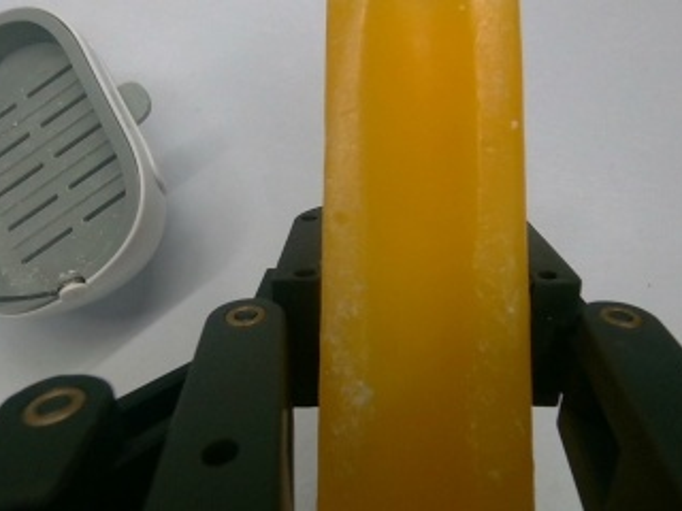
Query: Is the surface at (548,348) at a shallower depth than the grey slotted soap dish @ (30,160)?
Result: yes
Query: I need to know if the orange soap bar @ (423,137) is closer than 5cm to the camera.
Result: no
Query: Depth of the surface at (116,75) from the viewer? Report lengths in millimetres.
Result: About 252mm from the camera.
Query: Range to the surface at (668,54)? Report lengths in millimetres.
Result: 254mm from the camera.
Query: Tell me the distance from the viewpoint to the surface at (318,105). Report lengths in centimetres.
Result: About 24.7cm from the camera.
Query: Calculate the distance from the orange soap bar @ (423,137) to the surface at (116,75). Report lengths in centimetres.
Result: They're about 23.4cm apart.
